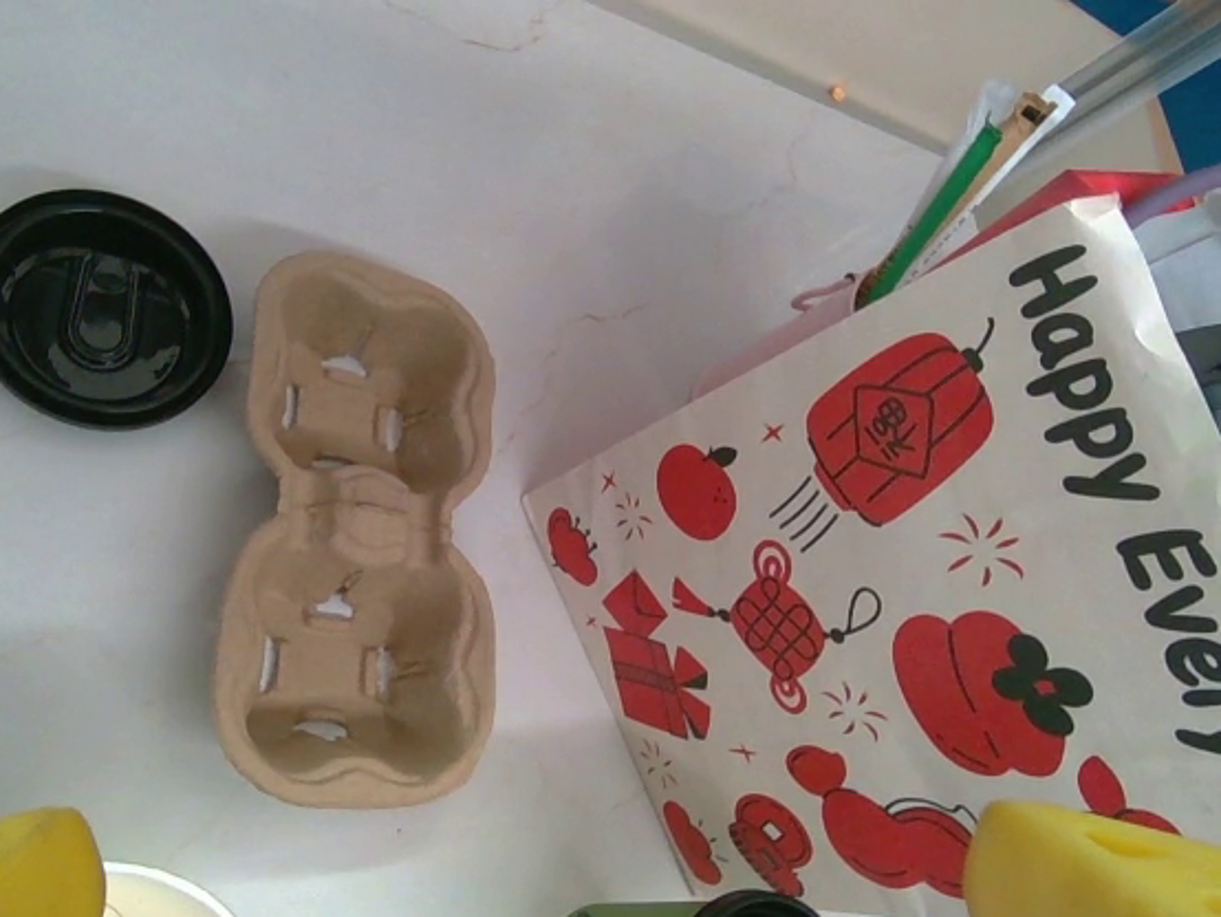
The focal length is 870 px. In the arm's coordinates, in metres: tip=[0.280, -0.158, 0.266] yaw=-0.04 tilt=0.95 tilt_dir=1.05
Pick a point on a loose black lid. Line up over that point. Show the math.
Loose black lid: at (98, 305)
Spot straight below the gripper: (135, 850)
Gap right in the picture: about -0.042 m
Gap up in the picture: about 0.195 m
Picture right, in the arm's axes = (cos(yaw), sin(yaw)) = (cos(-0.04), sin(-0.04)) = (0.999, -0.040)
Picture up, in the arm's axes = (-sin(yaw), cos(yaw)) = (0.040, 0.999)
Move = gap right * picture right + gap up * picture up = -0.042 * (0.999, -0.040) + 0.195 * (0.040, 0.999) = (-0.034, 0.196) m
New position = tip + move = (0.280, -0.158) + (-0.034, 0.196) = (0.246, 0.038) m
Distance to move = sqrt((-0.034)^2 + 0.196^2) = 0.199 m
Already lined up (within 0.02 m)? 0.199 >= 0.02, so no
